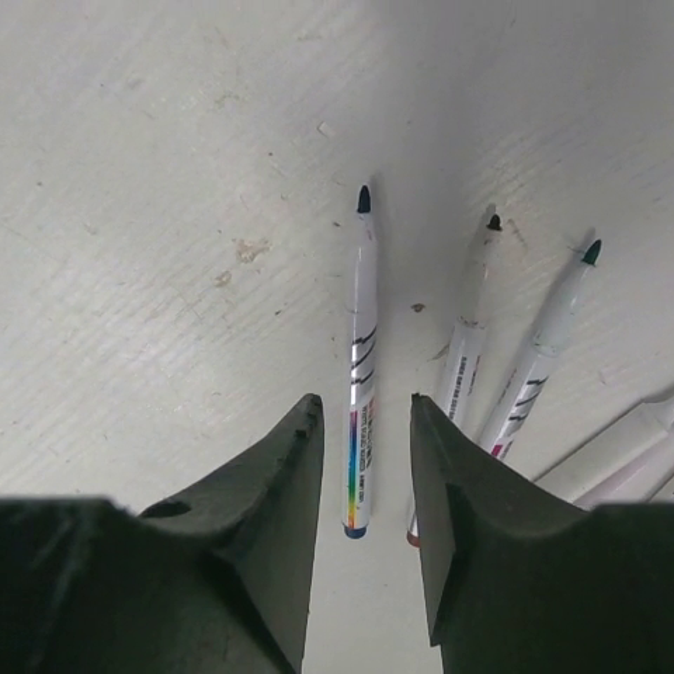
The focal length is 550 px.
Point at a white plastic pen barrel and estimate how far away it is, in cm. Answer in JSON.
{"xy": [643, 427], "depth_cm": 17.7}
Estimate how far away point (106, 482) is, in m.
0.219
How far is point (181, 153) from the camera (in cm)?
14.9
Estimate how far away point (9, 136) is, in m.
0.149
